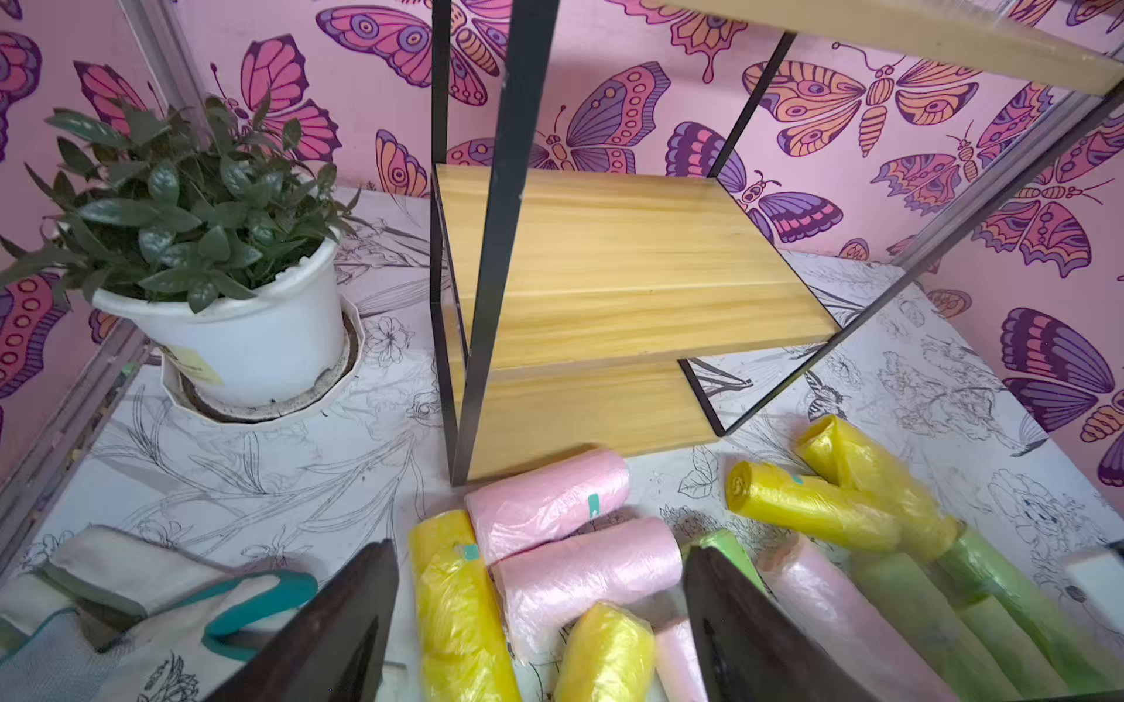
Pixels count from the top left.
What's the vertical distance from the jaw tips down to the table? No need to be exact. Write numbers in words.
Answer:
two hundred fifty-one millimetres
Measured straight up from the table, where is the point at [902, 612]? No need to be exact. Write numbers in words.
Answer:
thirty-two millimetres
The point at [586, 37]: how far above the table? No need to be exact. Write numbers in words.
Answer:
two hundred sixteen millimetres
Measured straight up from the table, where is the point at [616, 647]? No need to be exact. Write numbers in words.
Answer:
fifty-one millimetres
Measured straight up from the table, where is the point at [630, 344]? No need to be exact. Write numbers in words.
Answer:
one hundred seventy-six millimetres
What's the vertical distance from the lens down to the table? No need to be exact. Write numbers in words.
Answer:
three hundred fifty-five millimetres
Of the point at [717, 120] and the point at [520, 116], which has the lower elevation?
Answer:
the point at [717, 120]
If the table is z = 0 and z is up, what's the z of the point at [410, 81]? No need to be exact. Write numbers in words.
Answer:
one hundred thirty-three millimetres
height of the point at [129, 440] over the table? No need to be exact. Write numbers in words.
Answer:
zero millimetres
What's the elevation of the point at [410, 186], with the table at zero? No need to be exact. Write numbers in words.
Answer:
zero millimetres
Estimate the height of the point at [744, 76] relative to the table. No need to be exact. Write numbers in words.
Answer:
two hundred sixteen millimetres
